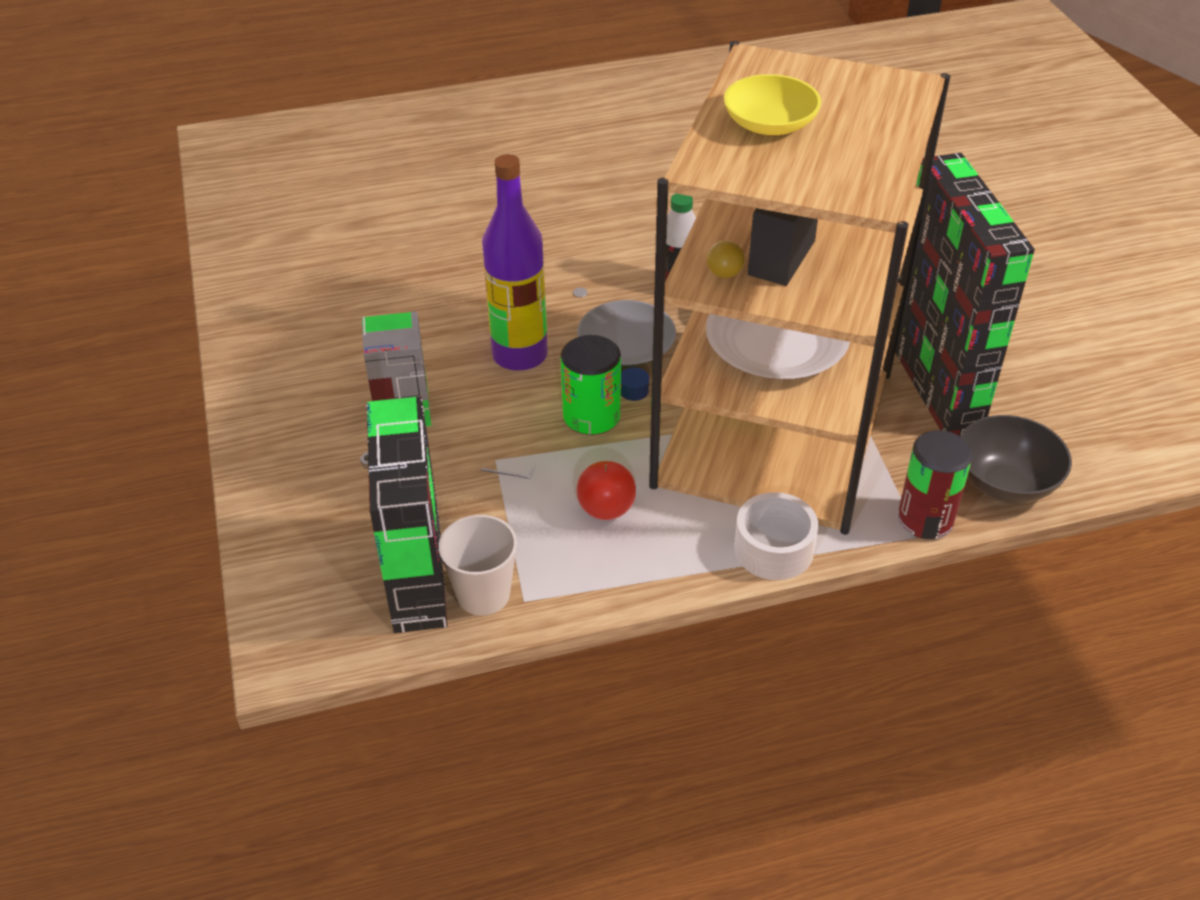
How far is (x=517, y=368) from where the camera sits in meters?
1.756

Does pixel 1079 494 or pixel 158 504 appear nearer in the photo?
pixel 1079 494

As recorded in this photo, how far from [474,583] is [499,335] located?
42.5 centimetres

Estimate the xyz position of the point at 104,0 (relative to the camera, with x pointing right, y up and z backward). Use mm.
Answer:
(-1680, 1524, -4476)

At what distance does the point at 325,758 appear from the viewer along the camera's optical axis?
241.0cm

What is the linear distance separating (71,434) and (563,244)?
1.581 meters

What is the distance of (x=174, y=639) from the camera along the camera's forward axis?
260.0cm

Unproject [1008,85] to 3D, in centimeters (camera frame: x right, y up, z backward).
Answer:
(69.9, 62.4, -226.0)

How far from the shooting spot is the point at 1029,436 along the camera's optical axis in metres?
1.621

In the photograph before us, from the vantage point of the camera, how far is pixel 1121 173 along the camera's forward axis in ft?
6.798

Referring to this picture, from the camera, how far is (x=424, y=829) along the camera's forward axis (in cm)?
230.9

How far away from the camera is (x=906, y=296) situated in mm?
1708

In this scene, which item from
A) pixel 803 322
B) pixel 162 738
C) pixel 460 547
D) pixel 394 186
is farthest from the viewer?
pixel 162 738

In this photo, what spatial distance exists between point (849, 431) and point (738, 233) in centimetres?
25.2

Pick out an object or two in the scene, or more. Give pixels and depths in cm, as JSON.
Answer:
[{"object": "can", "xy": [591, 384], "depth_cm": 160.6}]

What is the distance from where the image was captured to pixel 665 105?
2224 millimetres

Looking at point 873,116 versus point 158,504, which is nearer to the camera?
point 873,116

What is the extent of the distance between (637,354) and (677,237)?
16.9cm
